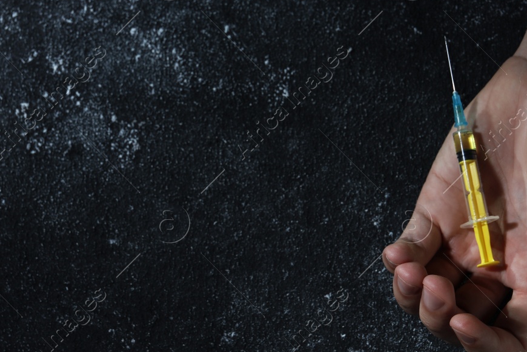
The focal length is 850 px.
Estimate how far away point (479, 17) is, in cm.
51.7
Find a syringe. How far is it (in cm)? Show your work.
Pixel: (471, 177)
Endpoints: (446, 39), (489, 264)
Size in pixels = sqrt((489 - 446)^2 + (264 - 39)^2) = 229 px
Real size ≈ 12.0 cm
Depth = focal length * real size / size in pixels = 850 * 12.0 / 229 = 44.5 cm
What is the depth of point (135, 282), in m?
0.497
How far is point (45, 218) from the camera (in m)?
0.504
